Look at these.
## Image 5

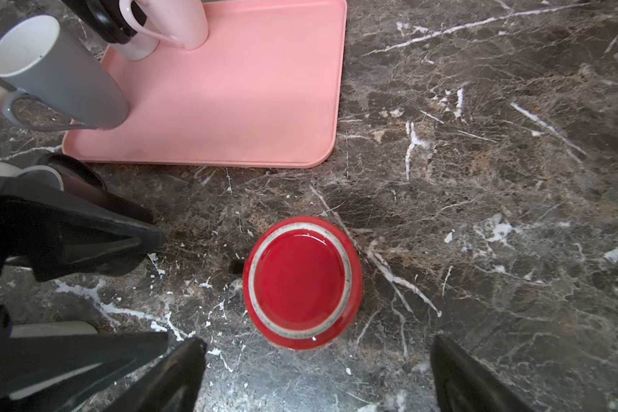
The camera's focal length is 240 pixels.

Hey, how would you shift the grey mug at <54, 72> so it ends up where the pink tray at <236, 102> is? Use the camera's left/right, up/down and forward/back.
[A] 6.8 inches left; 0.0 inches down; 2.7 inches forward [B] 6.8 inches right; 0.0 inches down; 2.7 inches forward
[B]
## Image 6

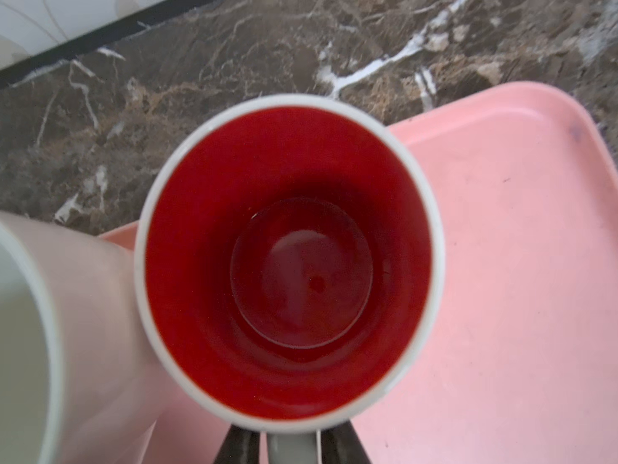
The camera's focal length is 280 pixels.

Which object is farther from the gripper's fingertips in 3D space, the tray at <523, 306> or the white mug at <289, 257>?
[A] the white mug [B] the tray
[B]
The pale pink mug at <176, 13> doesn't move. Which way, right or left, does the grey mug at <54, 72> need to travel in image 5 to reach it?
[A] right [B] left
[A]
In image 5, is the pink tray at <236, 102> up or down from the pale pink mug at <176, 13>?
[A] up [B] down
[B]
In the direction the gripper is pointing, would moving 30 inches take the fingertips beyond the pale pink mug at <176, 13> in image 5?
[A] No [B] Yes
[B]
